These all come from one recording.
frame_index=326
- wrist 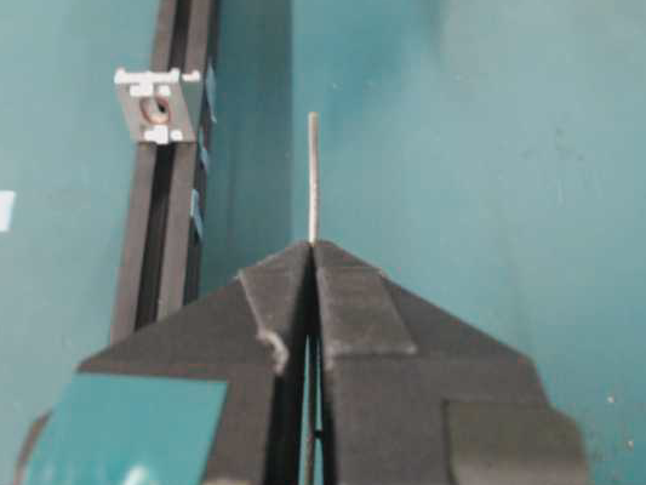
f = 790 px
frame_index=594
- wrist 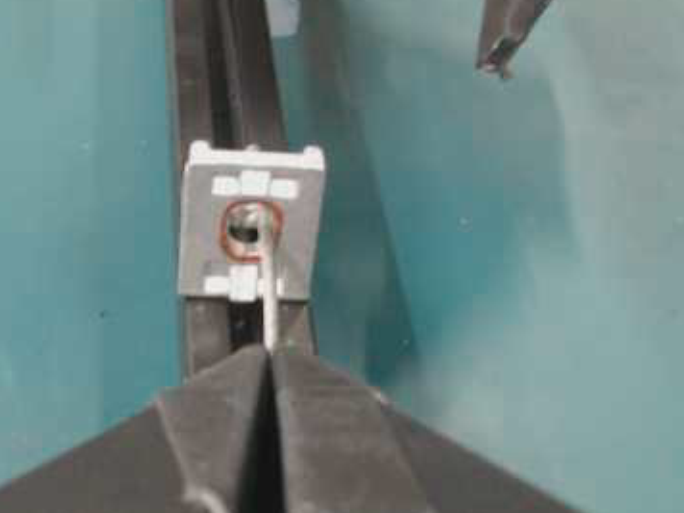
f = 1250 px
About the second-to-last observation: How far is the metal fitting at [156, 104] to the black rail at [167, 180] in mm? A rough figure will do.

24 millimeters

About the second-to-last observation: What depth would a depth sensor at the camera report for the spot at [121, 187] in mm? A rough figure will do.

284 millimeters

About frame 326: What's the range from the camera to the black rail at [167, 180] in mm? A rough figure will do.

246 millimeters

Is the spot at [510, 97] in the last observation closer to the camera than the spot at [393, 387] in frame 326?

nope

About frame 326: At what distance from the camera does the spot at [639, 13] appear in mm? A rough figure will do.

326 millimeters

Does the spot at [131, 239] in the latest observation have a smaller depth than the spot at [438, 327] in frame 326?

nope

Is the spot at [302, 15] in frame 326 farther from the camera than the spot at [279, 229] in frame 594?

yep

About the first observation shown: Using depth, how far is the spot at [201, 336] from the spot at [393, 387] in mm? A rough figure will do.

24 millimeters

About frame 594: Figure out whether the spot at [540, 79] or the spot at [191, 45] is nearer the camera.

the spot at [191, 45]

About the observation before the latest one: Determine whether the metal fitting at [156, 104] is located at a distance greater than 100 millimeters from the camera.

yep

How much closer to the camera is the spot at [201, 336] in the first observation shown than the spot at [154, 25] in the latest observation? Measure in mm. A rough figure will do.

210 millimeters

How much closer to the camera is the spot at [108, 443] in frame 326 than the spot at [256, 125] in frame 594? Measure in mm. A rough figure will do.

153 millimeters

